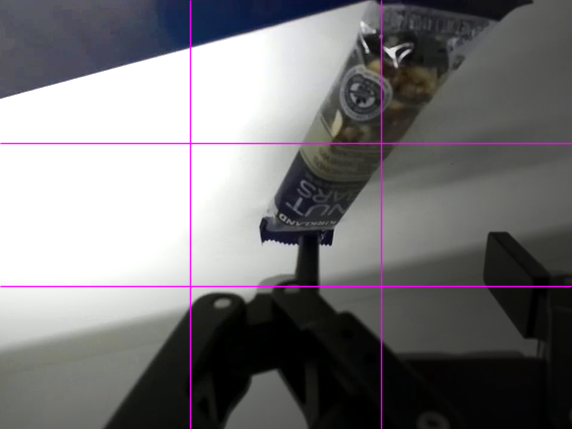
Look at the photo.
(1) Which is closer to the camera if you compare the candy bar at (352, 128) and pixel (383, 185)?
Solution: The candy bar at (352, 128)
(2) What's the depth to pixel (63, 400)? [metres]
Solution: 0.443 m
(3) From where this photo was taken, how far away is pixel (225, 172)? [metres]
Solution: 0.200 m
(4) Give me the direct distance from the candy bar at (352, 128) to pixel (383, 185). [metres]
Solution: 0.083 m
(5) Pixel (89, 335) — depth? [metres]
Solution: 0.394 m
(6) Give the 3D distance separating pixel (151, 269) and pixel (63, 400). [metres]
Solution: 0.248 m
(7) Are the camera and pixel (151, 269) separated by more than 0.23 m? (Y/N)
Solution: Y
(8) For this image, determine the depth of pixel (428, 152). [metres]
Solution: 0.213 m
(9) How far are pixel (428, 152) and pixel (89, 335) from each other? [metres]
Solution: 0.331 m
